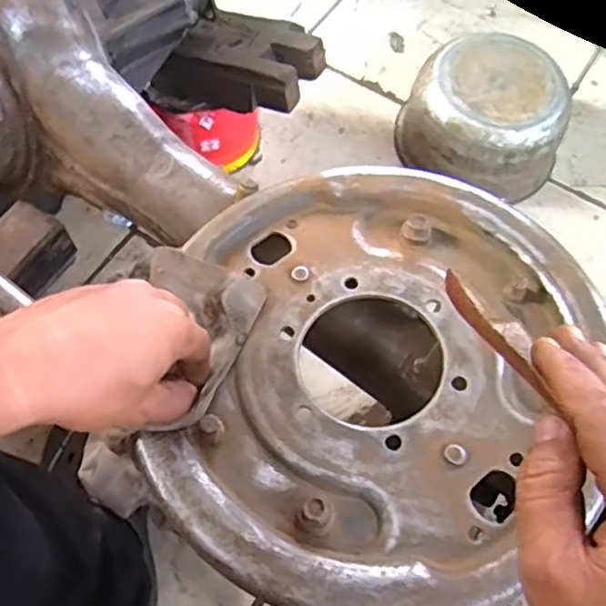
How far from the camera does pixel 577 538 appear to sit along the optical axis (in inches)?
8.50

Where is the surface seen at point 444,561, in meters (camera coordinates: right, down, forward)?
(0.077, 0.140, 0.345)

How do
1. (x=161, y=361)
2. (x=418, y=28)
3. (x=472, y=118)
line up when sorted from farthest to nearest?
(x=418, y=28)
(x=472, y=118)
(x=161, y=361)

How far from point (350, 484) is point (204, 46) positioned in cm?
56.6

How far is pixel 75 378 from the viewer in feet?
0.964

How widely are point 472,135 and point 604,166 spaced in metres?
0.258

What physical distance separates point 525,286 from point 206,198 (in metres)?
0.243

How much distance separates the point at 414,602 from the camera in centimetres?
32.7

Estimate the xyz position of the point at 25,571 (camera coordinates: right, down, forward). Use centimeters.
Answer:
(-19.9, 19.2, 45.6)

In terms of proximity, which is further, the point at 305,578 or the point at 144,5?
the point at 144,5

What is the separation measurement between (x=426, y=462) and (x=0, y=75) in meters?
0.428

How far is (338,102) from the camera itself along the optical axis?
95.9 centimetres

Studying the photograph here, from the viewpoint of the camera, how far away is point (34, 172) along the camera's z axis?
0.565m

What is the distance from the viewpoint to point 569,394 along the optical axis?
234mm

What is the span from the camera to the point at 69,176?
1.768 ft

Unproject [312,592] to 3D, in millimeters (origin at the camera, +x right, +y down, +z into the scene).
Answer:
(5, 150, 331)

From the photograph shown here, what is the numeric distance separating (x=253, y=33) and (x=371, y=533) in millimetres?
586

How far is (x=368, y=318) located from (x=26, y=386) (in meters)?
0.242

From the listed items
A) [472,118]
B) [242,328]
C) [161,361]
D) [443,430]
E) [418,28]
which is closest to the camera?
[161,361]

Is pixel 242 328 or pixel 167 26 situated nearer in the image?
pixel 242 328

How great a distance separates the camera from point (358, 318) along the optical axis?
1.487 ft

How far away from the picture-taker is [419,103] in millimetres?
835

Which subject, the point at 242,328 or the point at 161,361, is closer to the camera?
the point at 161,361
